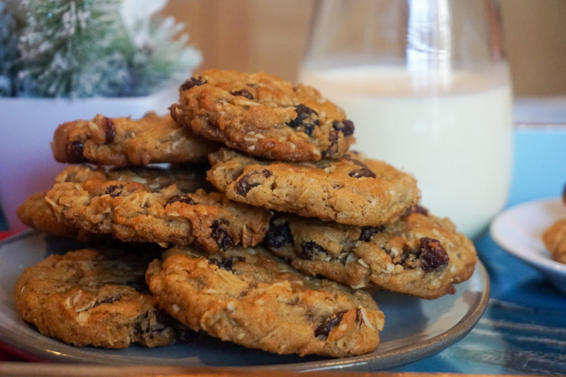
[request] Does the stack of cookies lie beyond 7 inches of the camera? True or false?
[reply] true
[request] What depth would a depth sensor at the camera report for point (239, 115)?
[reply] ~10.9 inches
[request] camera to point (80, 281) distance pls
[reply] ~11.1 inches
